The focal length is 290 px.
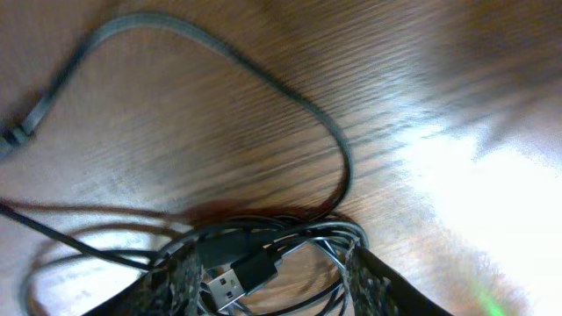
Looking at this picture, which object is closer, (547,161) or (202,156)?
(202,156)

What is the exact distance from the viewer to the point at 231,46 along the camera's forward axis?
0.101m

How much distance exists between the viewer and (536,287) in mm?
233

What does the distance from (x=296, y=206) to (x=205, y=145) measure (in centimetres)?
5.6

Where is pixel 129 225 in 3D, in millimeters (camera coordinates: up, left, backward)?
(-32, 72, -135)

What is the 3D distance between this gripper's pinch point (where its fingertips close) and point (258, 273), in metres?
0.047

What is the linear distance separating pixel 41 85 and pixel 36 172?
0.038 meters

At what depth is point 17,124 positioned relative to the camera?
103mm

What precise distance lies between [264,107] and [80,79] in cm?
6.6

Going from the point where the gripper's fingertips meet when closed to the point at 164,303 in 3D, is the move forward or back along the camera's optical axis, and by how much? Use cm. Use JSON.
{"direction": "back", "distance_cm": 3.3}

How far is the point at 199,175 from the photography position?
127mm

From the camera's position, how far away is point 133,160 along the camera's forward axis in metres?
0.118

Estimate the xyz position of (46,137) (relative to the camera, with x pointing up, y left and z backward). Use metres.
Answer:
(0.008, 0.089, -0.107)

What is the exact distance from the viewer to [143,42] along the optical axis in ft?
0.315

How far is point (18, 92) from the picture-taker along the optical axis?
98 millimetres

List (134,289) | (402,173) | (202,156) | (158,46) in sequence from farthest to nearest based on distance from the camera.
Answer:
(402,173) → (202,156) → (158,46) → (134,289)

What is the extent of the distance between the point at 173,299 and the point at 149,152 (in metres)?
0.068

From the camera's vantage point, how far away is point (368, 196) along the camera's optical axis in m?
0.150

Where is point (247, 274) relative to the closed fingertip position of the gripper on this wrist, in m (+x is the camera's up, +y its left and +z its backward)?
(-0.021, 0.015, -0.040)

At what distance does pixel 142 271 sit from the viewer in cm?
15.3

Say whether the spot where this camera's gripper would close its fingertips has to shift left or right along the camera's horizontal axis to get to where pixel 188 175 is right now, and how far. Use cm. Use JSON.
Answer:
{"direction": "left", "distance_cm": 4.0}

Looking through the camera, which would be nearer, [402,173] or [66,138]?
[66,138]

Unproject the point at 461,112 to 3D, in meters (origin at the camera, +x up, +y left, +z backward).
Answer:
(0.021, -0.083, -0.131)

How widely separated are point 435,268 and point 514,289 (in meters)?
0.095

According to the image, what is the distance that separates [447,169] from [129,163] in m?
0.153

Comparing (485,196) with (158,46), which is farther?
(485,196)

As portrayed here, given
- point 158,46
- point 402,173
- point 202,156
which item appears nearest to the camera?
point 158,46
